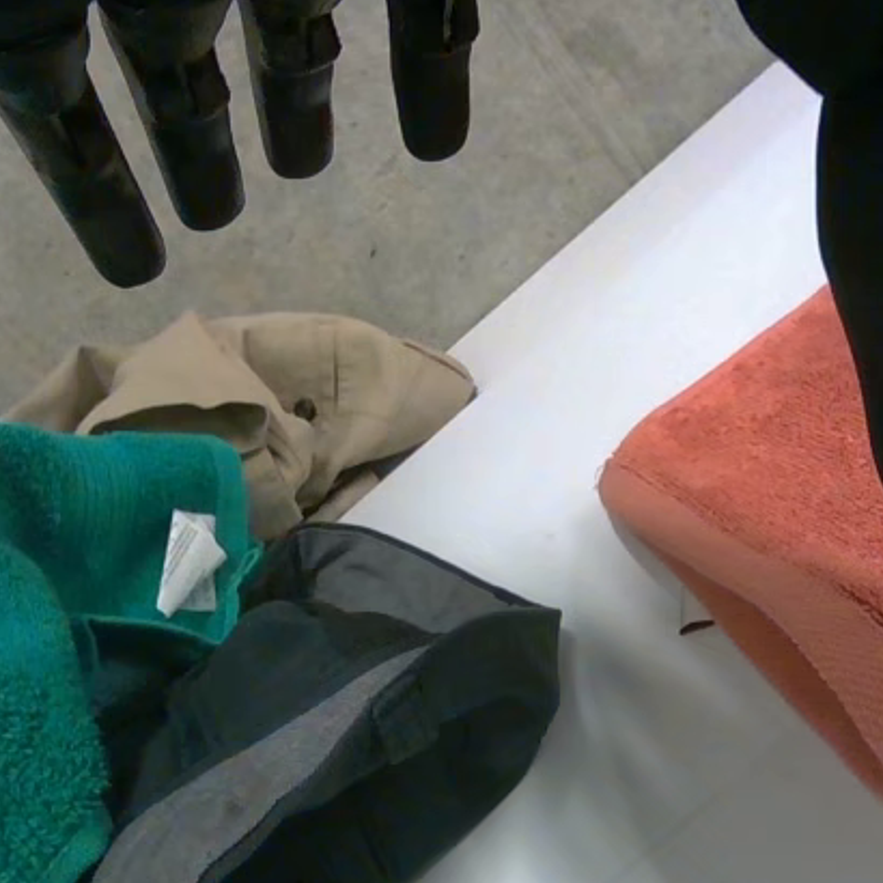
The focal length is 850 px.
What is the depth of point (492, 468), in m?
0.438
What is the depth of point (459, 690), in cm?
20.8
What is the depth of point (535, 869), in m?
0.222
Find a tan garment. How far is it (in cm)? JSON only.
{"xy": [315, 395], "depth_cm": 57.5}
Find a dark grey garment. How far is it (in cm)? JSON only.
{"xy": [373, 707], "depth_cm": 19.6}
